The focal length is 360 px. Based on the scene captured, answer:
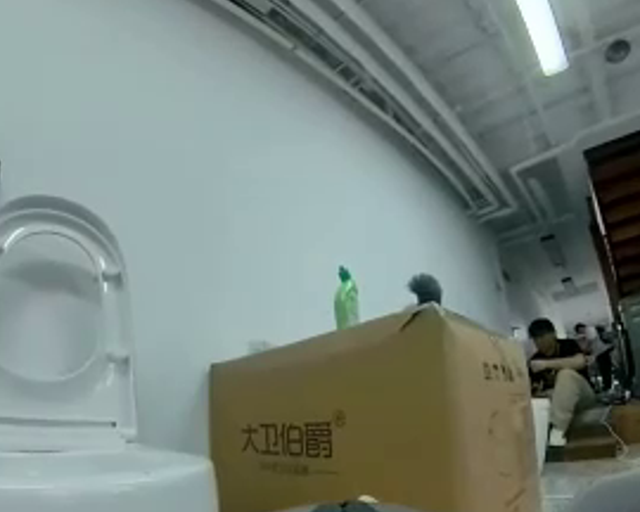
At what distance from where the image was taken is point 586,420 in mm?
2034

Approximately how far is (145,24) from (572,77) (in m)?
3.103

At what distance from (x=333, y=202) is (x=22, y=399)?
1.677 meters

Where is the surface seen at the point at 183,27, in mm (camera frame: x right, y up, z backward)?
(-657, 1118, -1614)

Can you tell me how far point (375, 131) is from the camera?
2.724 m

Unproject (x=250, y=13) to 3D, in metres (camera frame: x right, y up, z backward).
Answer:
(-0.416, 1.425, -1.970)

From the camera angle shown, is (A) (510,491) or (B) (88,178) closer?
(A) (510,491)

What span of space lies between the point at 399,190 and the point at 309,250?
1.248m

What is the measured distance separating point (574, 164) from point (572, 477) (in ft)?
10.492

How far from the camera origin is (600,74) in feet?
7.770

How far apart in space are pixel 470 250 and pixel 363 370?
322.4 cm

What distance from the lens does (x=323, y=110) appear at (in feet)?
7.391

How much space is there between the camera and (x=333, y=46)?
220.7 centimetres

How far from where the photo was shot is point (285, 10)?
6.409 ft

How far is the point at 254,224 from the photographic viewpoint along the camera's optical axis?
4.977ft

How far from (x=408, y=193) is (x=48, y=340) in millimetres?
2578

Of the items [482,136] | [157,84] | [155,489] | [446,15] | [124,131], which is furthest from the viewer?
[482,136]

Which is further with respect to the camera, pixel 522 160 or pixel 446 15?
pixel 522 160

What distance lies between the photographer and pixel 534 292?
4738mm

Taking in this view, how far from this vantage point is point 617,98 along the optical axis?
8.584 feet

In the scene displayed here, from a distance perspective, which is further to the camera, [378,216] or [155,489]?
[378,216]

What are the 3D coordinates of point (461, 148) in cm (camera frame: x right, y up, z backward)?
(121.1, 97.7, -302.7)

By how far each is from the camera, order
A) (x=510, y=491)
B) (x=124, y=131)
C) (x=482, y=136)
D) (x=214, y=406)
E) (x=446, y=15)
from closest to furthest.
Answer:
(x=510, y=491)
(x=214, y=406)
(x=124, y=131)
(x=446, y=15)
(x=482, y=136)
